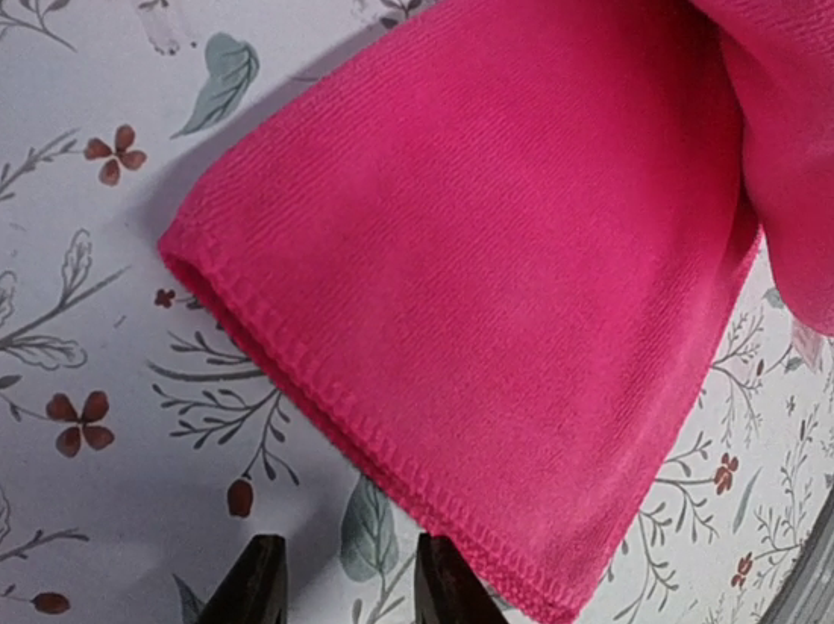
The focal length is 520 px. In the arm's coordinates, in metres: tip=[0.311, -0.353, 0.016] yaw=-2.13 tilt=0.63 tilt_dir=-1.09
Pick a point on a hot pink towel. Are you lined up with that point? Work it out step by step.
Hot pink towel: at (481, 249)
Where the gripper would land if lowered straight down: (331, 536)
Offset right in the image ~ 0.033 m
Offset up in the image ~ 0.064 m
Image right, in the arm's axes = (cos(yaw), sin(yaw)) = (cos(-2.13), sin(-2.13)) = (-0.531, -0.848)
Image up, in the arm's axes = (-sin(yaw), cos(yaw)) = (0.848, -0.531)
Move = offset right * image right + offset up * image up = 0.033 * (-0.531, -0.848) + 0.064 * (0.848, -0.531) = (0.037, -0.062) m
Goal = tip + move = (0.311, -0.353) + (0.037, -0.062) = (0.348, -0.415) m
Distance to move = sqrt(0.037**2 + (-0.062)**2) = 0.072 m
Lined up (within 0.02 m)? 0.072 >= 0.02, so no
